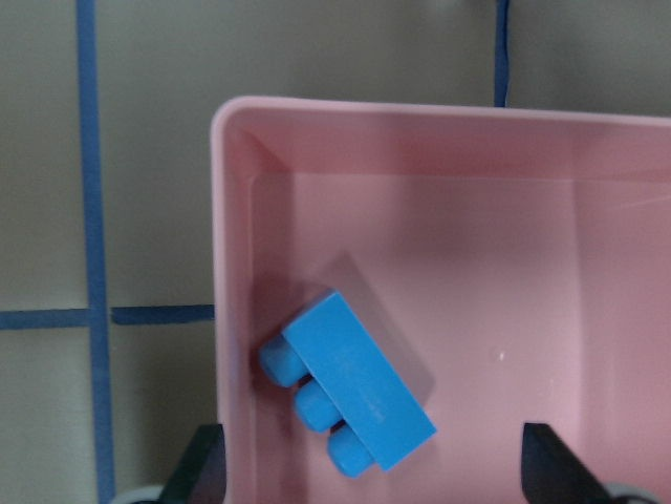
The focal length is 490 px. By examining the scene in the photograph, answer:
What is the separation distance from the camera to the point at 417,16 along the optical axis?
30.1 centimetres

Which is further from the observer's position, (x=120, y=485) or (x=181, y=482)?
(x=120, y=485)

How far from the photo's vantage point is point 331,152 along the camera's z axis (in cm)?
24.8

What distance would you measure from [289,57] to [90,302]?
0.600 ft

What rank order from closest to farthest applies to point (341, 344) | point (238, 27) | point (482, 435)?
point (341, 344) → point (238, 27) → point (482, 435)

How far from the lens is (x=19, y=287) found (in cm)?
26.9

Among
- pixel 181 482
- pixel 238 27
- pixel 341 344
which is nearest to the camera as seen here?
pixel 181 482

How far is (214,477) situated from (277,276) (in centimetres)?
16.2

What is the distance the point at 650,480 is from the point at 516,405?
111mm

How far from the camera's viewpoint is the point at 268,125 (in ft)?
0.662

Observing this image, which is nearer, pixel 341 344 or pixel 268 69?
pixel 341 344

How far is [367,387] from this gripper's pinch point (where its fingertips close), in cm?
10.2

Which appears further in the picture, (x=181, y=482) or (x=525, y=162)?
(x=525, y=162)

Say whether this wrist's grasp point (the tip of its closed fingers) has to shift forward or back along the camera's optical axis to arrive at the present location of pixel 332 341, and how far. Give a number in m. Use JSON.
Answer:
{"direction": "forward", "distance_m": 0.099}

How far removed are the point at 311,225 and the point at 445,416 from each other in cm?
14.4

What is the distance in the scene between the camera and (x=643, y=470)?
322mm

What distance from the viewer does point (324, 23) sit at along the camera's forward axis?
292mm

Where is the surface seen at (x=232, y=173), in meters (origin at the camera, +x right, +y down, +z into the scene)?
(-0.046, -0.035, 0.211)

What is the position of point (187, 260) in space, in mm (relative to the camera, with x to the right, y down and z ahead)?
(-88, 4, 282)

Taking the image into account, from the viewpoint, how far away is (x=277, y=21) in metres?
0.288

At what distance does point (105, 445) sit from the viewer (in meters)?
0.276

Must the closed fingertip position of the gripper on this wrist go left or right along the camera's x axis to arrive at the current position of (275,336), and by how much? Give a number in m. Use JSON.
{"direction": "left", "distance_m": 0.047}

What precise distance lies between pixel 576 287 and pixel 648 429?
11.0cm

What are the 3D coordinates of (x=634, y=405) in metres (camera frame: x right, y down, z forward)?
(0.196, 0.100, 0.321)

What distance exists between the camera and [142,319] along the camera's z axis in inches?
10.96

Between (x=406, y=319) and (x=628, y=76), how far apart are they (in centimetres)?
22.1

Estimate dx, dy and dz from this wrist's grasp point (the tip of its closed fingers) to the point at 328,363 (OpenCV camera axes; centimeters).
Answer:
(-1.8, 0.1, 9.9)
